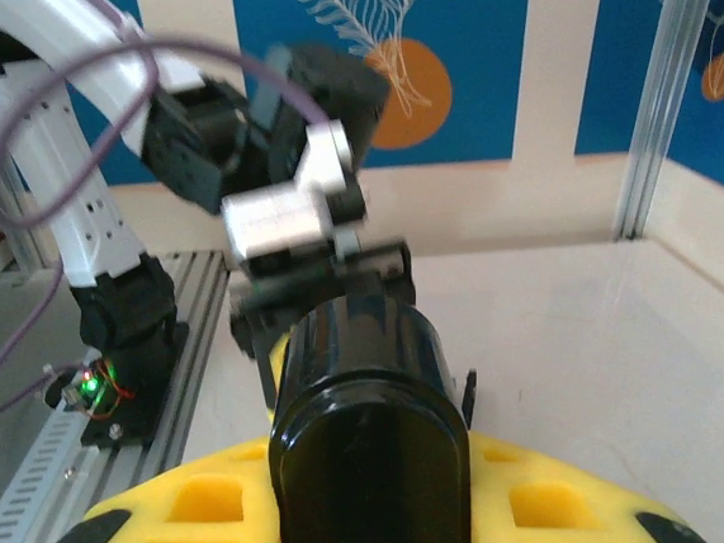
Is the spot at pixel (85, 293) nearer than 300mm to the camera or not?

No

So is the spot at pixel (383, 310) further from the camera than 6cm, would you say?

Yes

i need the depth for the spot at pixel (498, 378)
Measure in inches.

About 21.8in

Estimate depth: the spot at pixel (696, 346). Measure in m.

About 0.585m

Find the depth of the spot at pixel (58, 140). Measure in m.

About 0.435m

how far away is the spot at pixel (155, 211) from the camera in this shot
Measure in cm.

About 80.7cm

